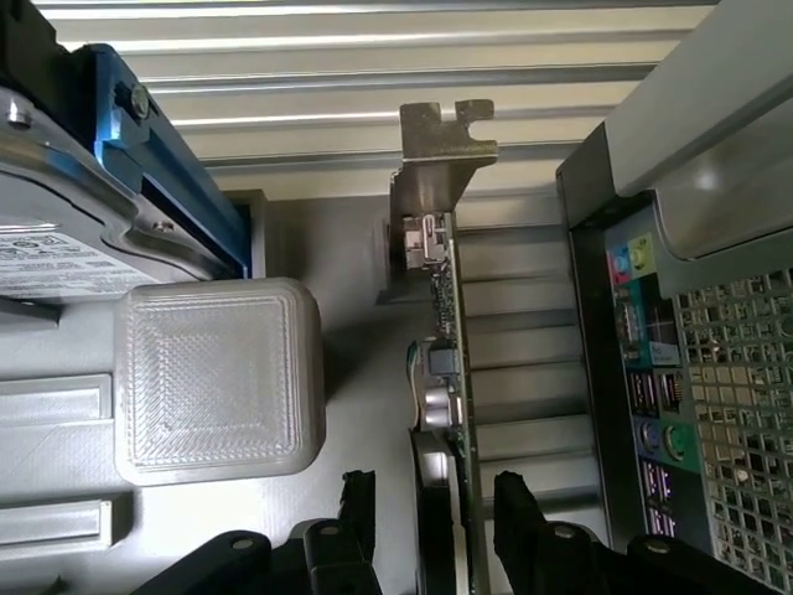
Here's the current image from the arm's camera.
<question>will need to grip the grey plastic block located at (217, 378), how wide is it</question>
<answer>Around 29 millimeters.</answer>
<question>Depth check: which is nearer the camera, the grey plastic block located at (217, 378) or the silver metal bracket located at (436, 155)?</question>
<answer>The grey plastic block.</answer>
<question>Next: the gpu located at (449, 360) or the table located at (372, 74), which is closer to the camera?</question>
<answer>The gpu.</answer>
